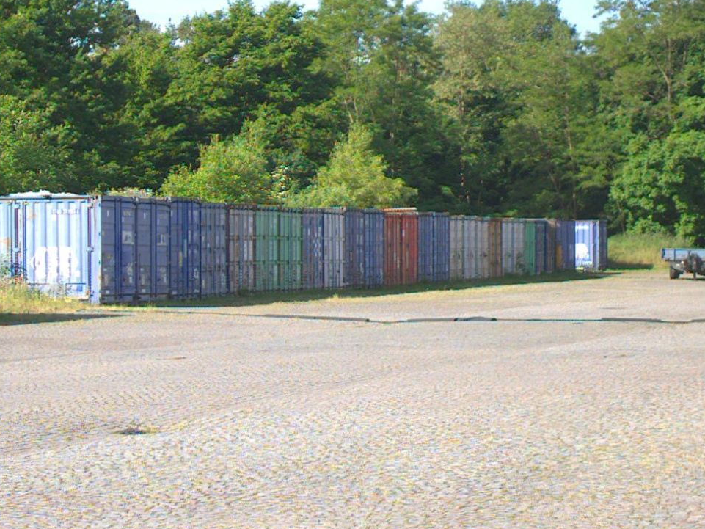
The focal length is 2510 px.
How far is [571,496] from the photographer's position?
46.7 feet

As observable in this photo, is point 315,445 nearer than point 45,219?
Yes

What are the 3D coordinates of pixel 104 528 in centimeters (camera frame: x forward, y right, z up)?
(1326, -131, -139)

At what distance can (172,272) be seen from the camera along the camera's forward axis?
61488mm

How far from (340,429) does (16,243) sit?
38955mm

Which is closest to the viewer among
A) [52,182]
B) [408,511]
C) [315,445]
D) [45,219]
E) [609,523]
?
[609,523]

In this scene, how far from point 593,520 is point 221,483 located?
3446 millimetres

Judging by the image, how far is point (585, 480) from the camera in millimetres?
15241

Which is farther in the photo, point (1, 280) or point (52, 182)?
point (52, 182)

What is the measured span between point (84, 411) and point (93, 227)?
35.5 meters

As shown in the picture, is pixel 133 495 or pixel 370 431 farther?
pixel 370 431

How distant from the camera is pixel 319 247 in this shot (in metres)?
74.3

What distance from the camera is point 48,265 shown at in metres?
58.6

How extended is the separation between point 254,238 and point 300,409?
44.4 m

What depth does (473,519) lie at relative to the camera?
1319 cm

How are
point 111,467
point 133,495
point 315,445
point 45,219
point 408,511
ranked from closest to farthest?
point 408,511 < point 133,495 < point 111,467 < point 315,445 < point 45,219

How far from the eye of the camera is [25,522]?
44.8 ft

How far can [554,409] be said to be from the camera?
22.7 meters

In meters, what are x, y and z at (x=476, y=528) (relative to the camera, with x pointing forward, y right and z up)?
(12.77, 0.63, -1.33)

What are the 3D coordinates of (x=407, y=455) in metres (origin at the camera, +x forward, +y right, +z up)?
(17.65, 0.39, -1.33)

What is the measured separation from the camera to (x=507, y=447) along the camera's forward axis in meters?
18.0

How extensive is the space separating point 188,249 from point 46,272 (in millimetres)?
5150

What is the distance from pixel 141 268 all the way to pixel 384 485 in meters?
44.5
